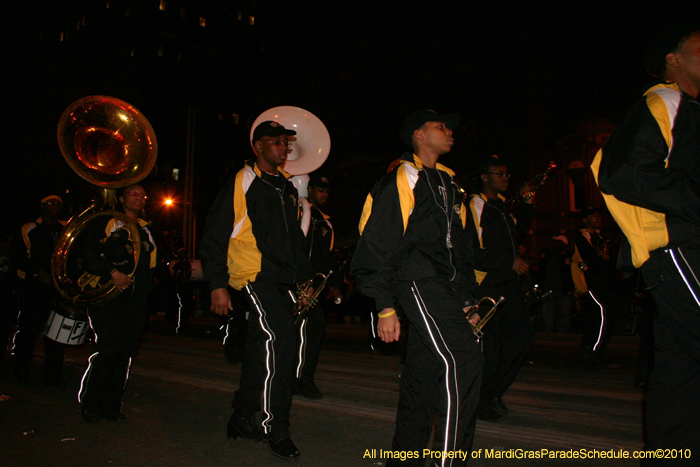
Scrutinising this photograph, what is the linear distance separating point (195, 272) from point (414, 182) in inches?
413

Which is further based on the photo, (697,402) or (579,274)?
(579,274)

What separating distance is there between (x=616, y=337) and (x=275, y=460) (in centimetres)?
915

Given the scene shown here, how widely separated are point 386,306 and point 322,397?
2.73 metres

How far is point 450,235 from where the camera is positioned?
321 cm

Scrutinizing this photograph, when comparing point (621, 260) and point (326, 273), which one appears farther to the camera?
point (326, 273)

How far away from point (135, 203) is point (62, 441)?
7.29ft

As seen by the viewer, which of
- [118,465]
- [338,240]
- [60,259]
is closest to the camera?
[118,465]

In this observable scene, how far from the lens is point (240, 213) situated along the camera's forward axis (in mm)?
4086

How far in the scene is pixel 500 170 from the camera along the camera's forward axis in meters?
5.02

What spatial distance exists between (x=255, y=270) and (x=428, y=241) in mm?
1415

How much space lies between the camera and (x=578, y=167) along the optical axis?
28062 mm

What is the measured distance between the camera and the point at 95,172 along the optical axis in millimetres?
5801

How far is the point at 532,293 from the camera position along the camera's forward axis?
6105 mm

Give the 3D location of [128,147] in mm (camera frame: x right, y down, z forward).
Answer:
(-2376, -923, 6094)

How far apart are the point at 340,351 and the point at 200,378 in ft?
9.72

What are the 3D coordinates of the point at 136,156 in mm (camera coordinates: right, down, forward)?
(-2279, -822, 6062)

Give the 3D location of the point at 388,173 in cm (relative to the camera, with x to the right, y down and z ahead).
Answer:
(23, -36, 340)

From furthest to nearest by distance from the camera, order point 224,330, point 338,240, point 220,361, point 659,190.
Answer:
point 338,240, point 224,330, point 220,361, point 659,190

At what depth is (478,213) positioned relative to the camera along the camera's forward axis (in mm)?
4766

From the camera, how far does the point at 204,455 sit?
3.65m

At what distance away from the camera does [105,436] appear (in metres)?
4.13

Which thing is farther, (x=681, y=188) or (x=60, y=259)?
(x=60, y=259)
